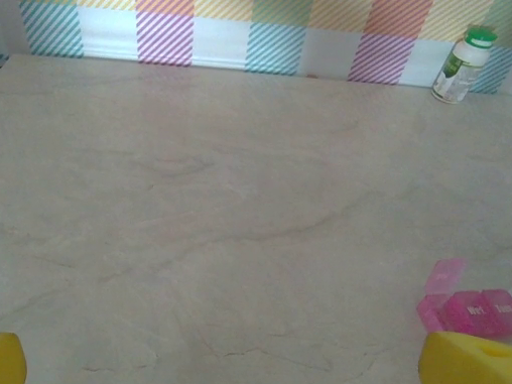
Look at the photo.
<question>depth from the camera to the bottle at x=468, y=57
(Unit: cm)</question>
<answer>58.7</answer>
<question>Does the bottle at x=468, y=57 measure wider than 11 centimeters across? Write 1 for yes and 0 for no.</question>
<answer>0</answer>
